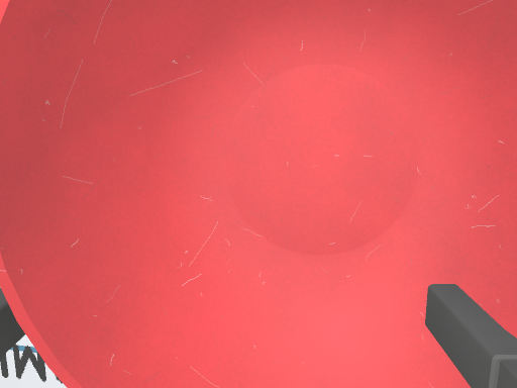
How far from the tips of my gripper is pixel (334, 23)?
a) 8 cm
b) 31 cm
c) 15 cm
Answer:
a
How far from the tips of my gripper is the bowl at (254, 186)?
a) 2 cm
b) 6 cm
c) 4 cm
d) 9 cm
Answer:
c
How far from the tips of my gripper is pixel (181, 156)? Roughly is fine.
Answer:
4 cm.
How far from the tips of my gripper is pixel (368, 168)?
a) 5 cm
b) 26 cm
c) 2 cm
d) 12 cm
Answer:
a
